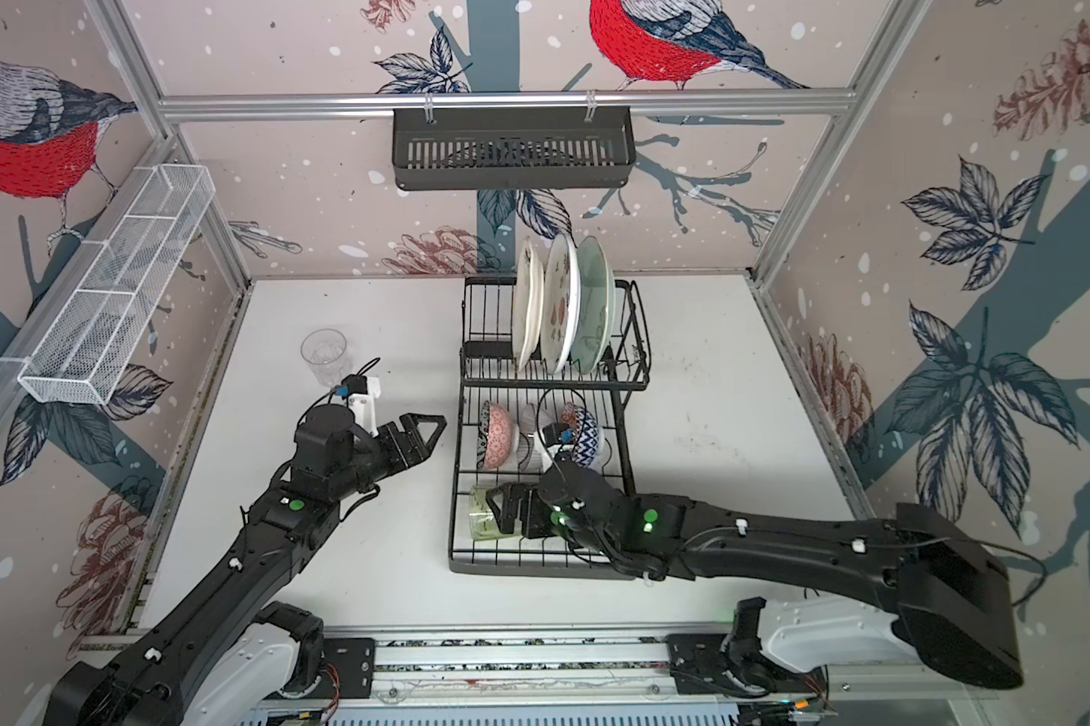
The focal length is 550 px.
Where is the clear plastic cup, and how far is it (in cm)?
(327, 351), 106.7 cm
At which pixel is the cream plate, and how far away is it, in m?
(527, 306), 0.694 m
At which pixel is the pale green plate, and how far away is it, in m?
(595, 328), 0.711 m
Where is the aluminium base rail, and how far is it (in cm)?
(455, 690), 73.4 cm
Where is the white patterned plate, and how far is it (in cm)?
(563, 332), 69.1 cm
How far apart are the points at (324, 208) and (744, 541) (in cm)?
94.9
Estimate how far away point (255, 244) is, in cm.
120.7
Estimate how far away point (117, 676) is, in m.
0.42
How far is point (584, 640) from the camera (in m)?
0.78
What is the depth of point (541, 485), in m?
0.63
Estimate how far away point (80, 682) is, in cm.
41.3
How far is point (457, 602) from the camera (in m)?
0.82
